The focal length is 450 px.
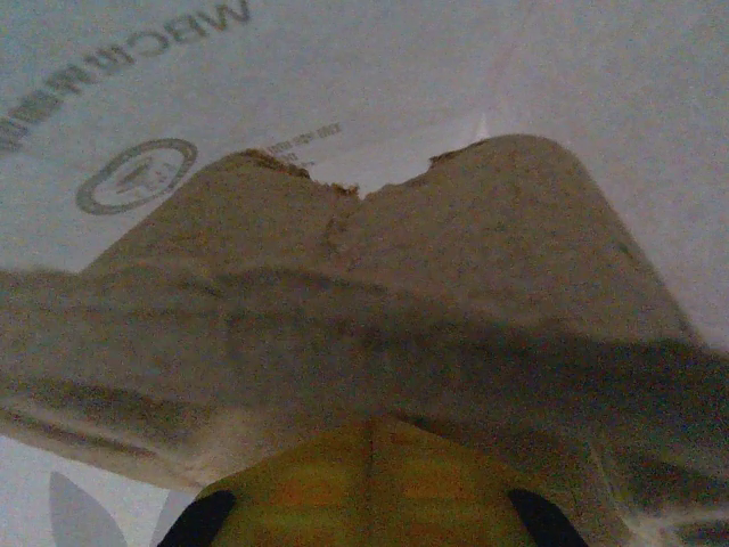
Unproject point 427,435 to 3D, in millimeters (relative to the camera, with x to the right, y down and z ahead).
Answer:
(11, 30, 82)

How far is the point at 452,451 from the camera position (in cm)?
7.5

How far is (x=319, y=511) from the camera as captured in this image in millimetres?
59

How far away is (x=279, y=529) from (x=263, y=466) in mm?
15

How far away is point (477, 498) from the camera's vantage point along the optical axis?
0.061 m

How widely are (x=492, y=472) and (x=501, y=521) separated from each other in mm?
12

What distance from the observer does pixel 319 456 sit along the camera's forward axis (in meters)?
0.074

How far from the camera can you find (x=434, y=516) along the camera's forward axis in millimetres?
58

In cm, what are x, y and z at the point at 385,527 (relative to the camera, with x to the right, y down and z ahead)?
(0.2, 3.2, 5.6)

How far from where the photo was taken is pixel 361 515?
58 millimetres

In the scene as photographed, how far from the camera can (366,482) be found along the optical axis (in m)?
0.066

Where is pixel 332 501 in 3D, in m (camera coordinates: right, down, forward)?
(-0.005, 0.032, 0.062)

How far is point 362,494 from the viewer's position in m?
0.063

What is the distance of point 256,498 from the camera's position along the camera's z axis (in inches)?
2.44

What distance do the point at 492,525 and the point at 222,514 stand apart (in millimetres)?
35

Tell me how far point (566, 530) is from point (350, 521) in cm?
2.7
